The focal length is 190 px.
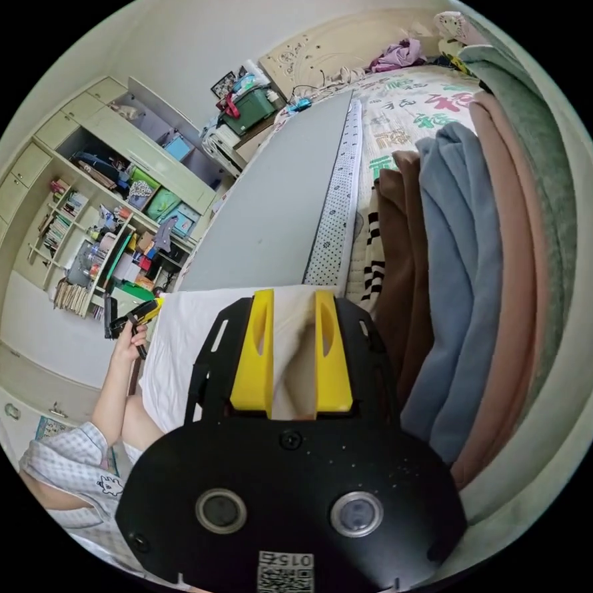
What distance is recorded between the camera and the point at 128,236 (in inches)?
64.29

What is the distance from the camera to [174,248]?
1906 millimetres

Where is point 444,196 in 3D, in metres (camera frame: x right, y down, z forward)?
(0.124, -0.083, 0.115)

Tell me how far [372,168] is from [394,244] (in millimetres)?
225

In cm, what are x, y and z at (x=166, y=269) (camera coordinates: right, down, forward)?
(-192.1, -40.3, 235.8)

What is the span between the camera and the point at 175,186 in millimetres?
1921

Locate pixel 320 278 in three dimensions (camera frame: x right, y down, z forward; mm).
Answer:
(32, -25, 247)

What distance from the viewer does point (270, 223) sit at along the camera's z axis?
38.0 cm

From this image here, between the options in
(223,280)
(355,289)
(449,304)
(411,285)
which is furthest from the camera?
(223,280)

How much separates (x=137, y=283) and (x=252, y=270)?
251.6 centimetres

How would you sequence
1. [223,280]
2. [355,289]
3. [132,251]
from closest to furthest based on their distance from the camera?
[355,289], [223,280], [132,251]

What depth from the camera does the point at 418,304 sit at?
14.6 cm

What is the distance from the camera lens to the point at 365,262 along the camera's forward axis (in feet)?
0.781

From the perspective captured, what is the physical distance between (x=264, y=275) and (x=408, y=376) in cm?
25.3

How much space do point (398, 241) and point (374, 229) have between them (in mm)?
54

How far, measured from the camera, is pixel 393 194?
189 millimetres

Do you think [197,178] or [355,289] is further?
[197,178]

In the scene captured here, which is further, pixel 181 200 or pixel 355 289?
pixel 181 200

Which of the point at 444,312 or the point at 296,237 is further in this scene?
the point at 296,237

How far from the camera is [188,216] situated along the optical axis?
2209mm

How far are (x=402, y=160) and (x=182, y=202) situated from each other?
2773 millimetres

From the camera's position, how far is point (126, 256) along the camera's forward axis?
1.778 meters

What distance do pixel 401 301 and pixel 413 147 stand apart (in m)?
0.339
